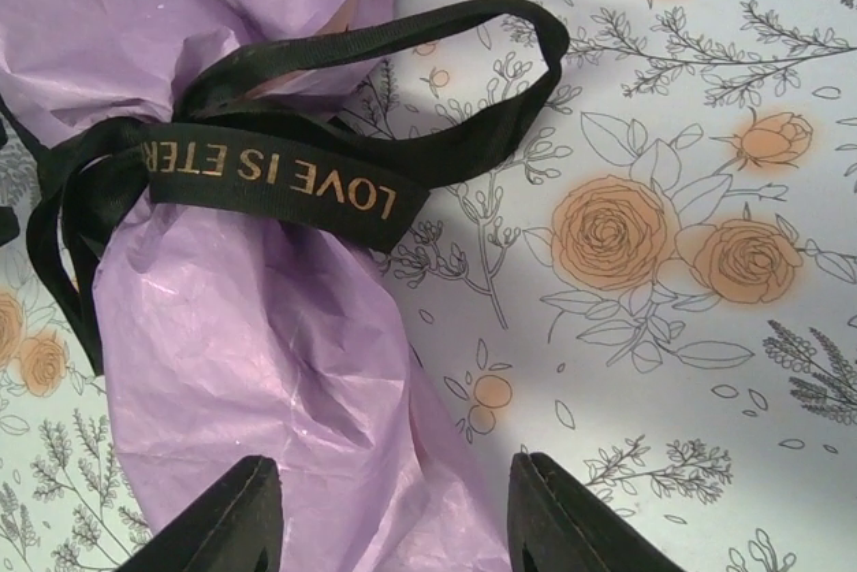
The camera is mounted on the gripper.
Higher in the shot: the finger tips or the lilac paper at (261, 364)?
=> the lilac paper at (261, 364)
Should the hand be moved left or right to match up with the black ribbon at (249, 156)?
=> left
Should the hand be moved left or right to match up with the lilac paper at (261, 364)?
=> left
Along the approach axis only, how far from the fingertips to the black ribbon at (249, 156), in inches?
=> about 3.8 in
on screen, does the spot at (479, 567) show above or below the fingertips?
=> below
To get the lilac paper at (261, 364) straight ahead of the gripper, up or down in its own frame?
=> down
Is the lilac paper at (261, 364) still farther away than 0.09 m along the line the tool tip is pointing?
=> no
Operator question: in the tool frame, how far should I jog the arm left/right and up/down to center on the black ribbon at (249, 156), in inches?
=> left by 1.8 in and up by 1.2 in
